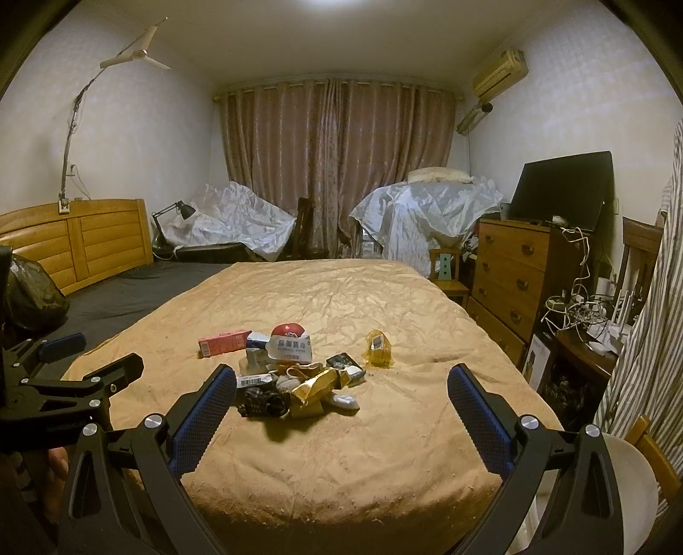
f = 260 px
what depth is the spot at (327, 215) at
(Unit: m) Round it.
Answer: Around 2.6 meters.
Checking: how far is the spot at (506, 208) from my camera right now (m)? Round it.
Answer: Approximately 1.5 meters.
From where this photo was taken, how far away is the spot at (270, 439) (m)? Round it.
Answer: 0.3 meters or so.
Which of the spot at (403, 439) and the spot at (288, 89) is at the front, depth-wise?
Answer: Closer: the spot at (403, 439)
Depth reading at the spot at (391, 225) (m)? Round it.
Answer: About 2.1 meters.
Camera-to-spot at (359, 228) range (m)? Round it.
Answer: Roughly 2.5 meters from the viewpoint.
